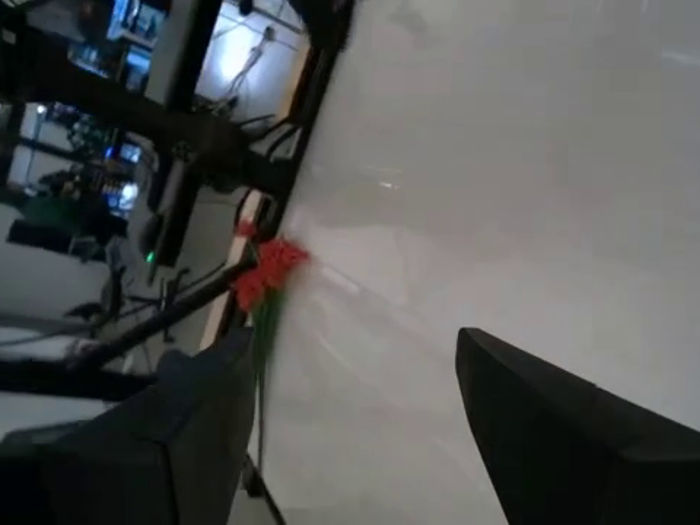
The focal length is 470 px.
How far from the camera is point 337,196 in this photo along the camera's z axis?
0.59m

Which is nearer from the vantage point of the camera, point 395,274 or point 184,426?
point 184,426

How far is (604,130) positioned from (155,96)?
106.0 centimetres

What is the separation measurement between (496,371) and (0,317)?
584.1 cm

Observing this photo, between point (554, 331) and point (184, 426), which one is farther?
point (554, 331)

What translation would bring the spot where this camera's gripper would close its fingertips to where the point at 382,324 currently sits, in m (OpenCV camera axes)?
(0.028, 0.041, 0.354)

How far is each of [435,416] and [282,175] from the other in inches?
17.25

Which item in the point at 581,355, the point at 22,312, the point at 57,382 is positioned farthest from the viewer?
the point at 22,312

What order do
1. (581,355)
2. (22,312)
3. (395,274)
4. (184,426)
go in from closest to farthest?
(184,426) < (581,355) < (395,274) < (22,312)

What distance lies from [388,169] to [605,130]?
0.754 feet

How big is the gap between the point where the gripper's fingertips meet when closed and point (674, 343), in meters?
0.23

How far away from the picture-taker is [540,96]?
37.3 cm

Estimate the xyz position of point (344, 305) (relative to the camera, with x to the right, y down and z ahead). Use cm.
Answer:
(-0.7, 4.7, 52.2)

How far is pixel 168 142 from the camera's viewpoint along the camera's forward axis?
60.4cm

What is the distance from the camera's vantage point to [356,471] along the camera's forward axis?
442 millimetres

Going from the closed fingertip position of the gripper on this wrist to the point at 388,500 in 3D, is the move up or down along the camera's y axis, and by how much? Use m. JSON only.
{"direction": "down", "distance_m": 0.183}

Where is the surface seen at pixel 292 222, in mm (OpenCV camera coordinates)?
(-83, -57, 675)

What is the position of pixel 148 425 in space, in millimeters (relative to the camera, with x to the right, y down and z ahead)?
(-26, 21, 60)

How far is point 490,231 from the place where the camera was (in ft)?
1.25

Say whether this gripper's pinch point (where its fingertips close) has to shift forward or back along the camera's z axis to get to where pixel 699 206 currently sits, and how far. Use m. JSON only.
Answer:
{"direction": "forward", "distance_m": 0.160}

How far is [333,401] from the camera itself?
1.632ft

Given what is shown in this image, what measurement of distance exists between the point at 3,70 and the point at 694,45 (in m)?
0.59

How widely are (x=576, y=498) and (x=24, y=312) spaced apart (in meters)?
5.82

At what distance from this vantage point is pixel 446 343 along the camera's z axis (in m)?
0.39

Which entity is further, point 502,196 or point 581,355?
point 502,196

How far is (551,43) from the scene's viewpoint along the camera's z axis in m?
0.38

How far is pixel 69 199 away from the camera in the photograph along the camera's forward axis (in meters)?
4.10
